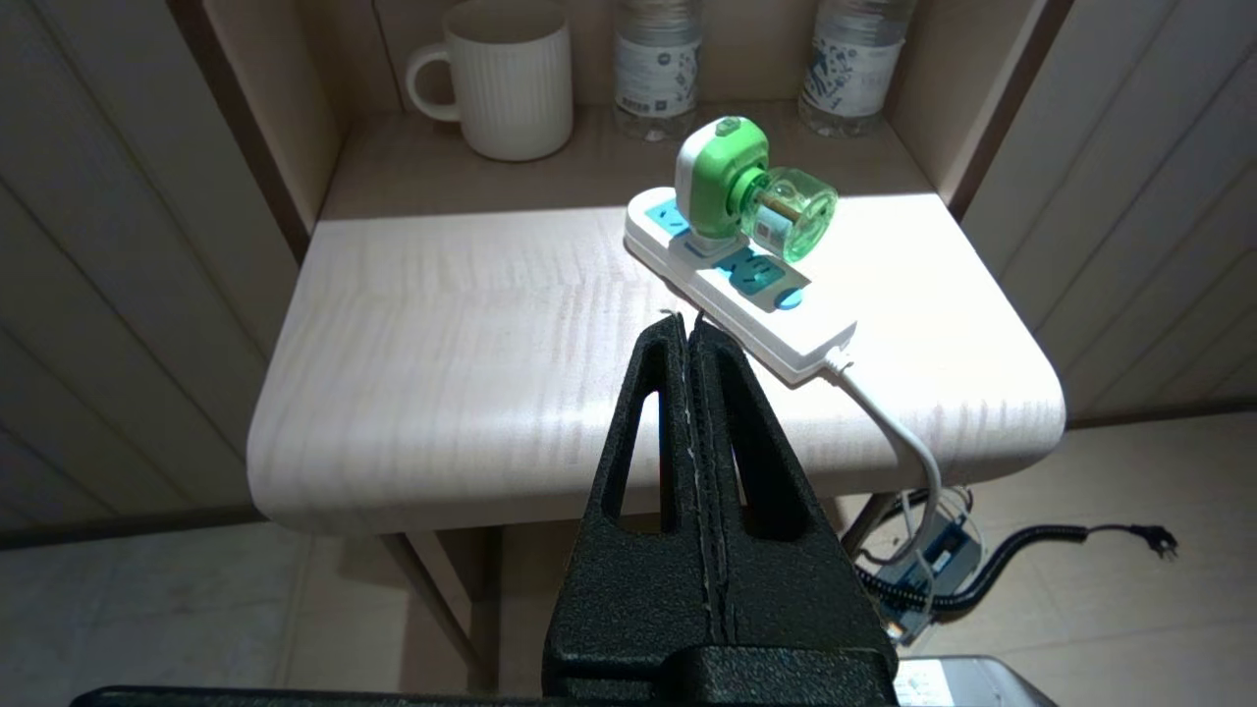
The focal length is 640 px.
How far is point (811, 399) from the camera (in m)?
0.368
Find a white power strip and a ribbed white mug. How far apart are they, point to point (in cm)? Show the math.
White power strip: pixel (783, 312), depth ~ 36.7 cm
Ribbed white mug: pixel (504, 47), depth ~ 44.5 cm
Offset across the image ~ 26.0 cm
Depth offset = 44.5 - 36.7 = 7.8 cm
Total distance = sqrt(offset across the image**2 + depth offset**2) = sqrt(26.0**2 + 7.8**2) = 27.1 cm
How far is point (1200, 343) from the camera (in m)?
1.031
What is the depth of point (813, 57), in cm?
50.7
